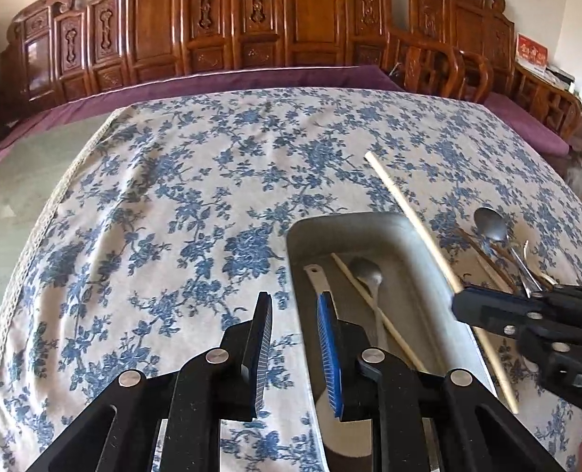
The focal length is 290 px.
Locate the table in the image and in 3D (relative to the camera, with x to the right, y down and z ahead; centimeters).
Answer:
[202,191], at (-11.1, -5.6, 34.9)

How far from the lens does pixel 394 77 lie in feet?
3.337

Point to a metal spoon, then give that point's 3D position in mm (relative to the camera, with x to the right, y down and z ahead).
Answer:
(367, 273), at (73, 36, 270)

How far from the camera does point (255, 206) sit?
1.097 feet

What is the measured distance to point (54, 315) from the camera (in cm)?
22.3

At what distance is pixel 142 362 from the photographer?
8.12 inches

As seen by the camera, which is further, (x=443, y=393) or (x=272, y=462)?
(x=272, y=462)

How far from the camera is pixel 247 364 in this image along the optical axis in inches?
3.12

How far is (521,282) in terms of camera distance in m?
0.259

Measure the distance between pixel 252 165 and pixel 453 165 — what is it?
1.046ft

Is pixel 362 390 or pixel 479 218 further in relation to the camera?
pixel 479 218

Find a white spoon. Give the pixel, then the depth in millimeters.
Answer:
(312,278), 265 millimeters

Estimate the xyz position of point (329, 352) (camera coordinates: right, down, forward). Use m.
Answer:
(0.012, 0.037, 0.086)

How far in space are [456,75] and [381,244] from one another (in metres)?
0.727

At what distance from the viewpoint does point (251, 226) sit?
31.3cm

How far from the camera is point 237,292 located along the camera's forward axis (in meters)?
0.258

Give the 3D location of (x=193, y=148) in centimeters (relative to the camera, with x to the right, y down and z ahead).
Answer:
(-15.3, -13.7, 42.2)

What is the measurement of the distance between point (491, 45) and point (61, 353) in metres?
1.906

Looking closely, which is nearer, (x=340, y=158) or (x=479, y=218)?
(x=479, y=218)

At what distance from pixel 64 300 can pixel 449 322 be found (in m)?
0.372
